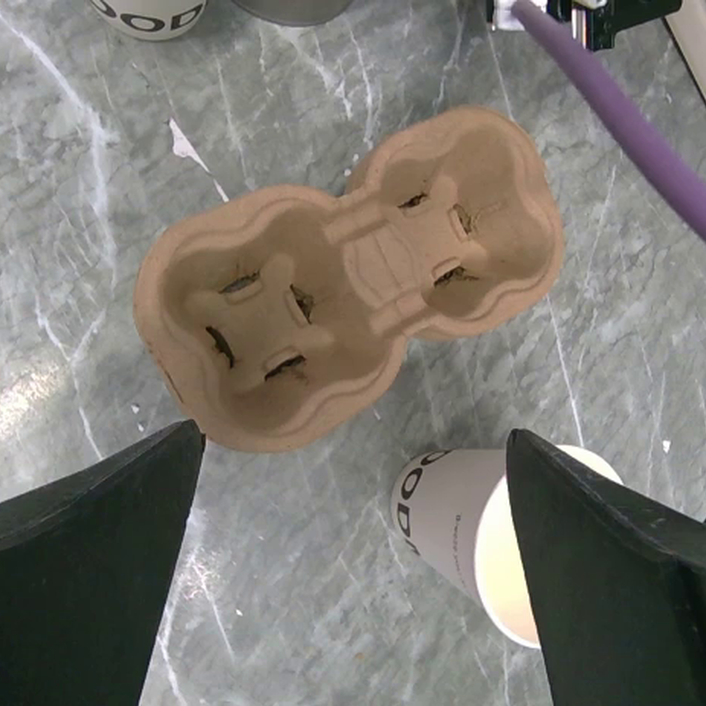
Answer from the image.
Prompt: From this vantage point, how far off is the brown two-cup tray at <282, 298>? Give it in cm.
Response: Around 29.6 centimeters

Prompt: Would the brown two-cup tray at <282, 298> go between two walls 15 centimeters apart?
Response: Yes

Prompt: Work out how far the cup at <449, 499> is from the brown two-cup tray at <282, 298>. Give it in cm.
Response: Around 12.6 centimeters

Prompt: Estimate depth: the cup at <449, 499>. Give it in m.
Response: Around 0.279 meters

